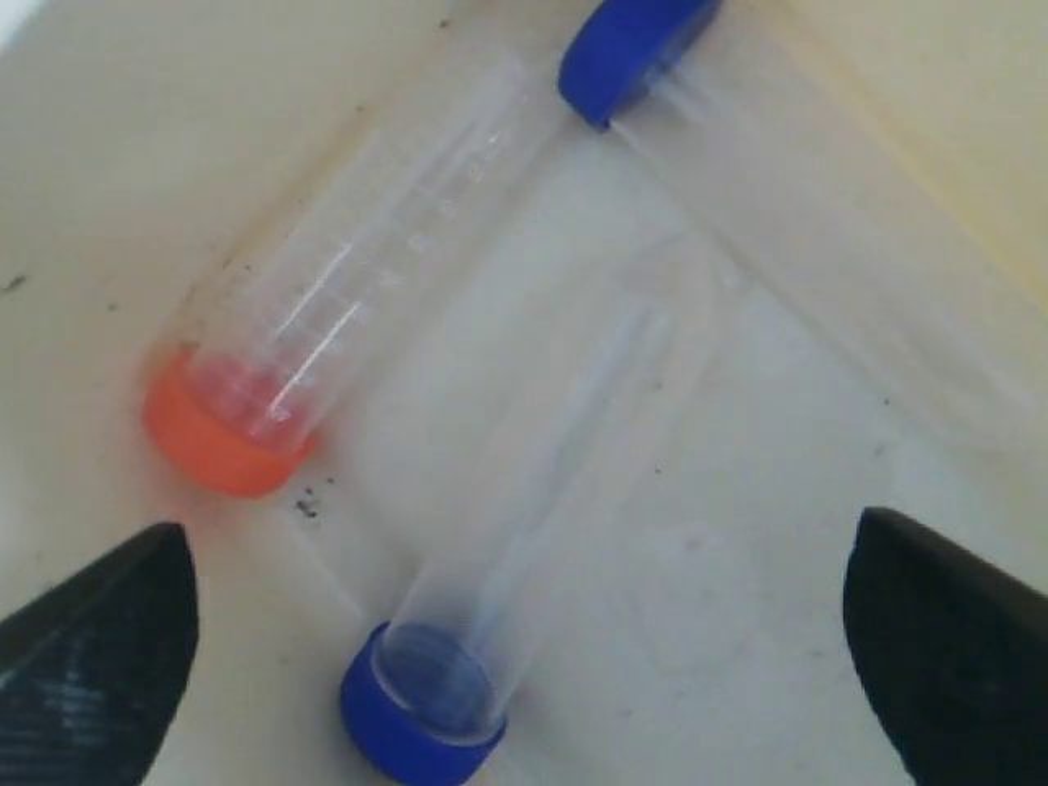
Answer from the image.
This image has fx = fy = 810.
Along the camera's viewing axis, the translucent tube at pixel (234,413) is 16.4cm out.
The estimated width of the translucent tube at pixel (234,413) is 3.1cm.
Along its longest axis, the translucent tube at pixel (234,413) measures 11.2cm.
